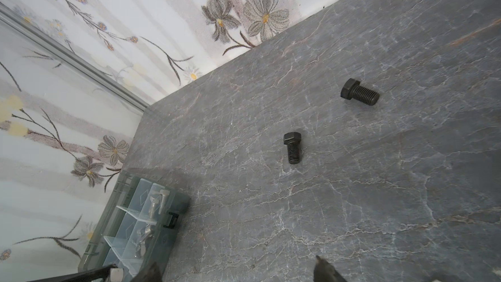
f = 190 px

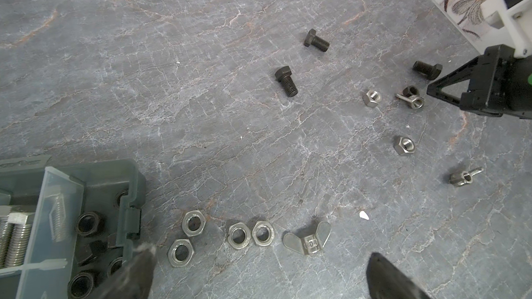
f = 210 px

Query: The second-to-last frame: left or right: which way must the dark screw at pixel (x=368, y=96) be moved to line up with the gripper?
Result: left
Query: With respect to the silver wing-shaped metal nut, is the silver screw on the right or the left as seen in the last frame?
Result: left
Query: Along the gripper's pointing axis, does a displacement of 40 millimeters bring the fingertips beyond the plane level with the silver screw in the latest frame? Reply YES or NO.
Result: NO
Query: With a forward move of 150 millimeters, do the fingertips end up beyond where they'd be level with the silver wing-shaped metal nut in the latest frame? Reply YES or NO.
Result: YES
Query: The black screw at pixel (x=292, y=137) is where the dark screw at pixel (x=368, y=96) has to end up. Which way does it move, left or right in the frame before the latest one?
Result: left
